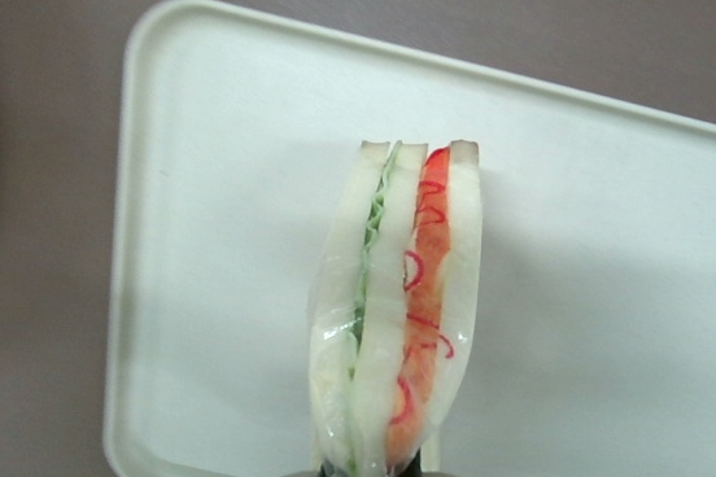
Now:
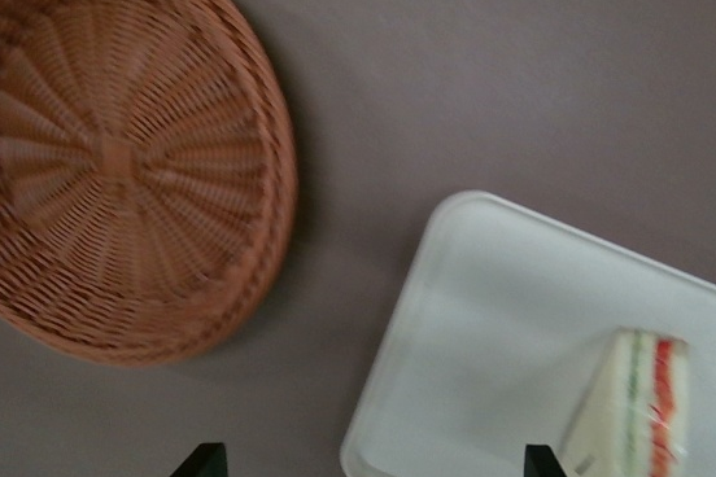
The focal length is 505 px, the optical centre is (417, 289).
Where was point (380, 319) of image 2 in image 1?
[110, 240]
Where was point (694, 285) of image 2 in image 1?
[540, 105]
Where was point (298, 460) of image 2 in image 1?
[60, 471]
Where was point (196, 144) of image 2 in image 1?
out of view
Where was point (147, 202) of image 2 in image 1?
out of view
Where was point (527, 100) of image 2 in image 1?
out of view
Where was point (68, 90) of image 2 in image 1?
out of view
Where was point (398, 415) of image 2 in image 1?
[175, 380]
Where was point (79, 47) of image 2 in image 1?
out of view
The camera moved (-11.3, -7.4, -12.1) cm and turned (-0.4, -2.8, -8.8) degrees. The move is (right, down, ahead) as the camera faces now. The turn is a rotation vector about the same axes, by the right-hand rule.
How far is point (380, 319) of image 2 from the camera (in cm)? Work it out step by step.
Match in image 1: (110, 240)
Lens distortion: small
With the camera's turn undone = (110, 240) rotated by (0.4, 2.8, 8.8) degrees = (153, 195)
Disparity in x = 153 - 380 = -227 px
Pixels from centre = 153 - 417 = -264 px
Depth = (focal length * move right - pixels from centre * move ahead) / disparity = (505 * (-11.3) - (-264) * (-12.1)) / (-227) = (-5706.5 - 3194.4) / (-227) = -8900.9 / (-227) = 39.2 cm
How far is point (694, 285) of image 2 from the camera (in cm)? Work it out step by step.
Match in image 1: (540, 105)
Lens distortion: small
With the camera's turn undone = (540, 105) rotated by (0.4, 2.8, 8.8) degrees = (594, 122)
Disparity in y = 122 - 285 = -163 px
Pixels from centre = 122 - 289 = -167 px
Depth = (focal length * move down - pixels from centre * move ahead) / disparity = (505 * (-7.4) - (-167) * (-12.1)) / (-163) = (-3737 - 2020.7) / (-163) = -5757.7 / (-163) = 35.3 cm
